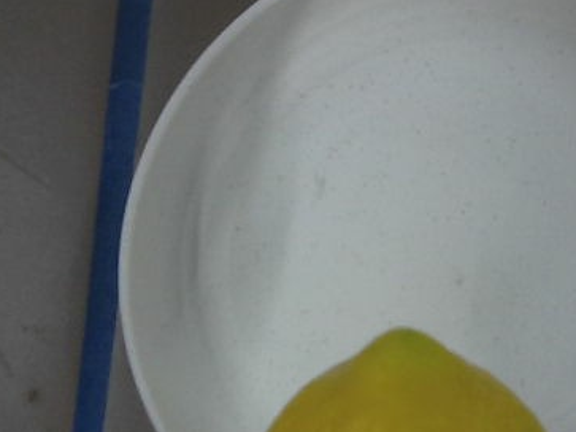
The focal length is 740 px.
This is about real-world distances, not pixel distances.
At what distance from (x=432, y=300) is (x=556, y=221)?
45mm

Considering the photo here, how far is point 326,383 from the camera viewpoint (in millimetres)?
144

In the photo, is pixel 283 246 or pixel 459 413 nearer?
pixel 459 413

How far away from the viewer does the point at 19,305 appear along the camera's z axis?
9.54 inches

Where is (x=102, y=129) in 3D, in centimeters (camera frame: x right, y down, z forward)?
(-5.6, -2.6, 23.0)

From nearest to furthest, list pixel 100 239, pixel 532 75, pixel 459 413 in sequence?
pixel 459 413 → pixel 532 75 → pixel 100 239

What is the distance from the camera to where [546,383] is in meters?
0.231

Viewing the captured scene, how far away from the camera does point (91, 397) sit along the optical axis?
9.70 inches

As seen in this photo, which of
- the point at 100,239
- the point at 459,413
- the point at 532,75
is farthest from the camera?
the point at 100,239

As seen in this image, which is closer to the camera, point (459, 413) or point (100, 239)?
point (459, 413)

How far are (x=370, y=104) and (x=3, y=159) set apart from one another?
4.48 inches

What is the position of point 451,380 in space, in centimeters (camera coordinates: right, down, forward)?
(3.0, 3.0, 13.5)

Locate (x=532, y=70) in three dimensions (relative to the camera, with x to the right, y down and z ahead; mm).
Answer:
(72, -43, 213)

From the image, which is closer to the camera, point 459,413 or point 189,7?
point 459,413

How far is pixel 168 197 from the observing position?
21.4 centimetres

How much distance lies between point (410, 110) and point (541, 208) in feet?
0.166

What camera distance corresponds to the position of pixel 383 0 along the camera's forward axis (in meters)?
0.206

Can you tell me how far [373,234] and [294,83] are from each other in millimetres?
52

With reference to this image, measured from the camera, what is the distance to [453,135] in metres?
0.220

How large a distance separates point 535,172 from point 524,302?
0.135 ft

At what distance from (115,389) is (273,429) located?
0.382 feet

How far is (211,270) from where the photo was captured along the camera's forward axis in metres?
0.229

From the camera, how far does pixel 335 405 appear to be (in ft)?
0.445
